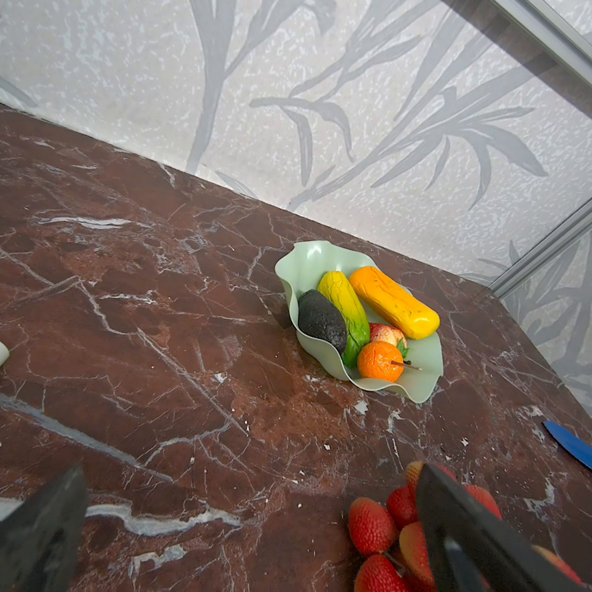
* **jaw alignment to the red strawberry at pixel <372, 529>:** Right 3.8 inches, down 7.1 inches
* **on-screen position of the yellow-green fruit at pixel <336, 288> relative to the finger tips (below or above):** Above
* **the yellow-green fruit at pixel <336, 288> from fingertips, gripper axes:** Right 4.5 inches, down 3.9 inches, forward 12.8 inches
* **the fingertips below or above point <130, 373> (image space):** Below
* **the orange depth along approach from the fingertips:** 9.2 inches
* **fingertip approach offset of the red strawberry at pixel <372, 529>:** 3.6 inches
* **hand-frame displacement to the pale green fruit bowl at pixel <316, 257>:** Right 3.8 inches, down 3.0 inches, forward 14.6 inches
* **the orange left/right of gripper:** Right
